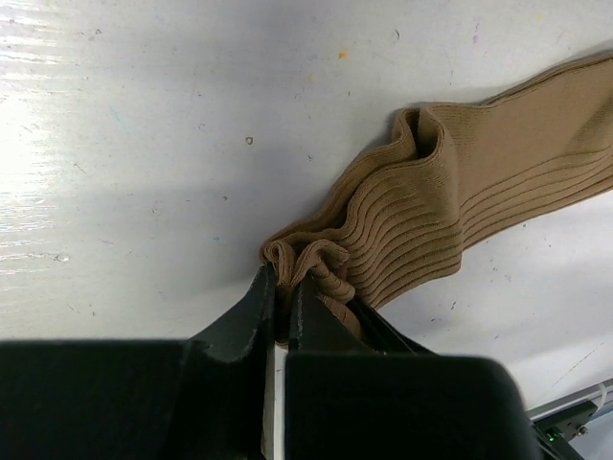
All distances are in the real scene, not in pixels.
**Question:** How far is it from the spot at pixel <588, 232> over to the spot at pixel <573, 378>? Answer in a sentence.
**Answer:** I get 23.0 cm.

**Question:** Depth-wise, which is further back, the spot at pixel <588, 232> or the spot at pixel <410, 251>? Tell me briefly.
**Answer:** Probably the spot at pixel <588, 232>.

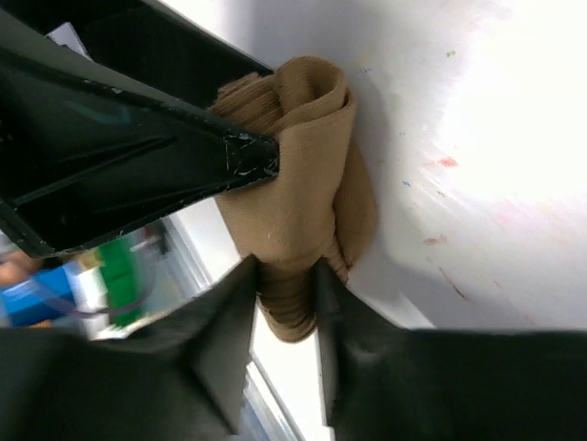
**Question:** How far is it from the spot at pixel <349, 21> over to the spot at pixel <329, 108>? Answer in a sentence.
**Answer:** I get 3.3 cm.

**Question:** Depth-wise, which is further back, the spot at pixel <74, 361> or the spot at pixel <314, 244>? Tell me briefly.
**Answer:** Probably the spot at pixel <314, 244>.

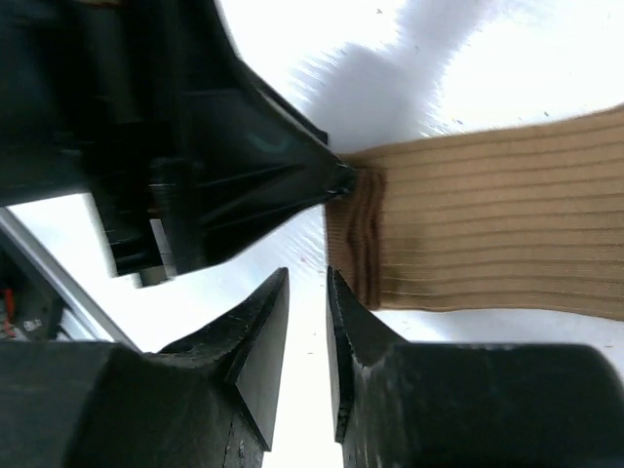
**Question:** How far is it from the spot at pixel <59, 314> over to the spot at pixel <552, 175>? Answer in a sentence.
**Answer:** I get 39.3 cm.

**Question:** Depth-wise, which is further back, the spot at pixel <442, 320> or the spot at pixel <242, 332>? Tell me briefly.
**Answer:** Probably the spot at pixel <442, 320>.

